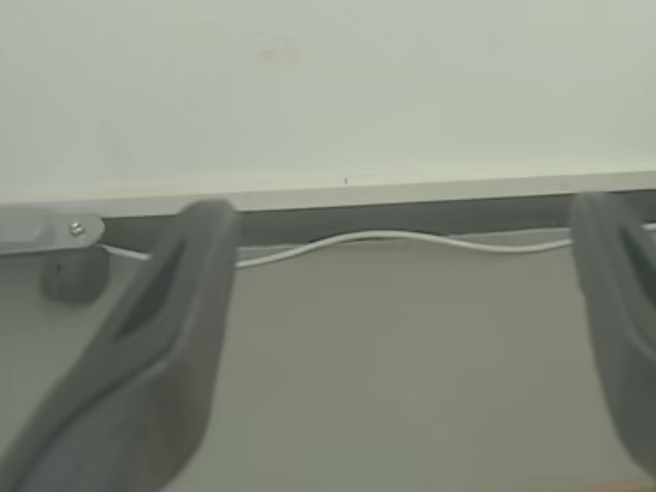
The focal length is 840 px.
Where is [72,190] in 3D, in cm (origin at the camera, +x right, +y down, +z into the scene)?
(-24.2, -5.6, 83.3)

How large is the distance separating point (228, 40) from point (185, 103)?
0.08 metres

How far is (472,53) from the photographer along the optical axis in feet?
2.34

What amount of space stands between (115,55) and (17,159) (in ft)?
0.51

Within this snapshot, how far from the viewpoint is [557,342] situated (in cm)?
73.0

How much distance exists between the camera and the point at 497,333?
74.6cm

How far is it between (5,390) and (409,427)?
1.138ft

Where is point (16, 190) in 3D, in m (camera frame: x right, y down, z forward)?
(-0.296, -0.056, 0.834)

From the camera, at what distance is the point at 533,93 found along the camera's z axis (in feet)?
2.43

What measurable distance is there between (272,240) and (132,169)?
0.15 metres

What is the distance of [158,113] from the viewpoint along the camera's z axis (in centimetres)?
76.8

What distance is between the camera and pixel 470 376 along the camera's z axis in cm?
71.5

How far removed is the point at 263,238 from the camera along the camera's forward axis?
85.4cm

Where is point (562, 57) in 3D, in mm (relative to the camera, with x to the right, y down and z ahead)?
(210, -168, 714)

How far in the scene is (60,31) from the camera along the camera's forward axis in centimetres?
71.2

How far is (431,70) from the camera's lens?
729 mm

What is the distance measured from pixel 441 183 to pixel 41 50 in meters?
0.38
